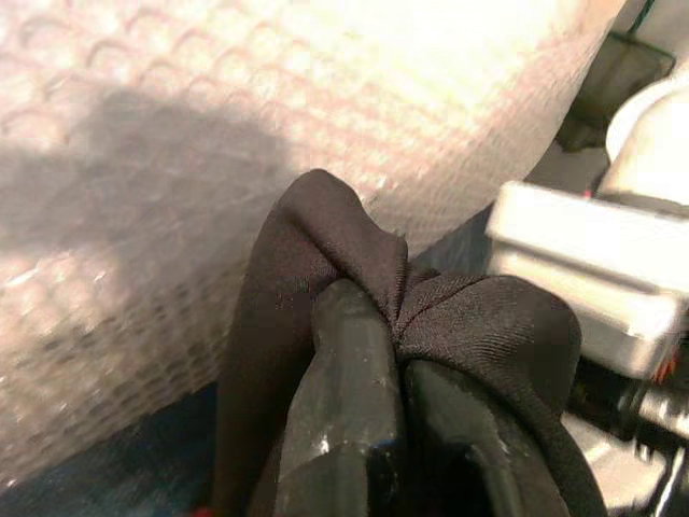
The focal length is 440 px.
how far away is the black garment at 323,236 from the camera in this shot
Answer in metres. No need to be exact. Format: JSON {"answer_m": 0.10}
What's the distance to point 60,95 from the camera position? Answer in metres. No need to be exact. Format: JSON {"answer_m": 0.08}
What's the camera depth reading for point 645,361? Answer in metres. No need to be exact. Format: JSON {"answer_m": 0.10}
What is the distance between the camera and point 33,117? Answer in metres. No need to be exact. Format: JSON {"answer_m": 0.08}
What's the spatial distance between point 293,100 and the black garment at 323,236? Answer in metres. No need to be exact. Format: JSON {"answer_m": 0.05}
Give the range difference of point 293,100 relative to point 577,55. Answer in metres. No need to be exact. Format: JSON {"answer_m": -0.12}
